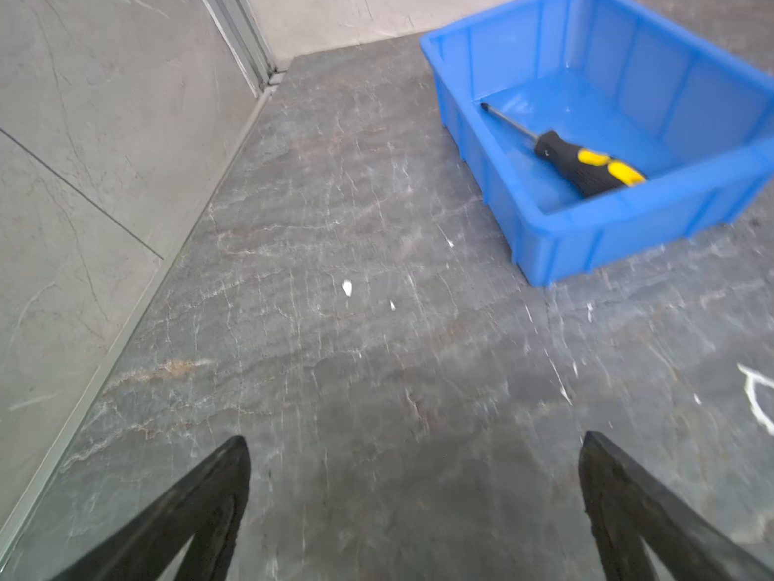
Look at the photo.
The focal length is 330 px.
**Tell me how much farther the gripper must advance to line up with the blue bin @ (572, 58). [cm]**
Approx. 26.1 centimetres.

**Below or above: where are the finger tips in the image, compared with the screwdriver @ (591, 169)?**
The finger tips appear below the screwdriver @ (591, 169) in the image.

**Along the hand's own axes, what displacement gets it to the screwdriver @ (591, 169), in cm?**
Move 10.4 centimetres right, 5.3 centimetres up and 13.3 centimetres forward.

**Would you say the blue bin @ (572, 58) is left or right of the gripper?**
Right, no doubt.

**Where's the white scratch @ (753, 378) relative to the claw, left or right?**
right

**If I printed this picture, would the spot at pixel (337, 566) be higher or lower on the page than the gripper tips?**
The spot at pixel (337, 566) is lower in the picture.

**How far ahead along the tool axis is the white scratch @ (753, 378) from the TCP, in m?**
Close to 0.048 metres.

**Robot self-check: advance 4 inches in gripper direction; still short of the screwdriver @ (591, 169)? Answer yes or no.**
Yes

